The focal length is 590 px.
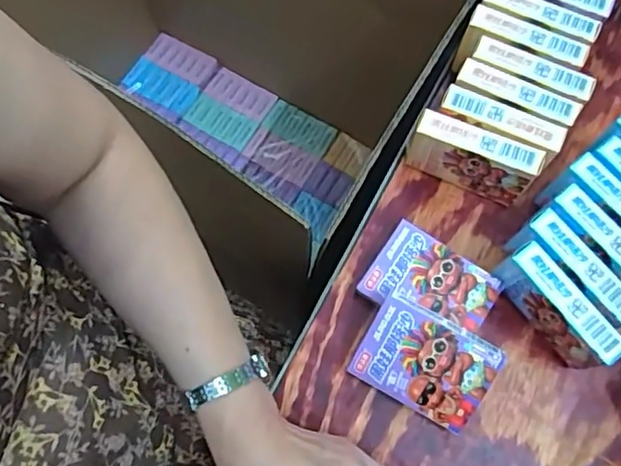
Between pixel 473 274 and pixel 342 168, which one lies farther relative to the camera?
pixel 342 168

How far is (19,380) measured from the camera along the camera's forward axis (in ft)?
0.826

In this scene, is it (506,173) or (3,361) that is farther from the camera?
(506,173)

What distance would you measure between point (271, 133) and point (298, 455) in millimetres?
816

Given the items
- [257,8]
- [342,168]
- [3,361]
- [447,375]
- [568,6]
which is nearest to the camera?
[3,361]

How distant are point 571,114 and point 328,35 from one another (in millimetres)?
496

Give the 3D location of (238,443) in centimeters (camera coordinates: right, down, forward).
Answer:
(-4.3, 12.5, 34.7)

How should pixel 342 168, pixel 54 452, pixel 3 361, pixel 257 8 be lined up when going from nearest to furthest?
1. pixel 3 361
2. pixel 54 452
3. pixel 257 8
4. pixel 342 168

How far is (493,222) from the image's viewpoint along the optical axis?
0.487 m

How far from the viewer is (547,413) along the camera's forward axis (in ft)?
1.443

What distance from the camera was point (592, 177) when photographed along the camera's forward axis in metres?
0.422

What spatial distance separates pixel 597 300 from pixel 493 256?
9.7 centimetres

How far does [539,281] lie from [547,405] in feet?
0.350

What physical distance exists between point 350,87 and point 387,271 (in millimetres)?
582

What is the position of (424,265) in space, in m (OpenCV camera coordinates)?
(0.086, 0.025, 0.445)

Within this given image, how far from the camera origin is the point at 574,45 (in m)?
0.452

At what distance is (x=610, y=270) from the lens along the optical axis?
1.318ft

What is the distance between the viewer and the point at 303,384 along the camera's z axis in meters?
0.446

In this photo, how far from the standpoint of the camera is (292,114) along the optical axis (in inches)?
43.25

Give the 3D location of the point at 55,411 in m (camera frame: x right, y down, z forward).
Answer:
(-0.157, 0.109, 0.360)

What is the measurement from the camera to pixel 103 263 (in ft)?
1.179

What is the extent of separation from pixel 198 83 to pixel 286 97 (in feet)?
0.563

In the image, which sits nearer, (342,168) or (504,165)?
(504,165)
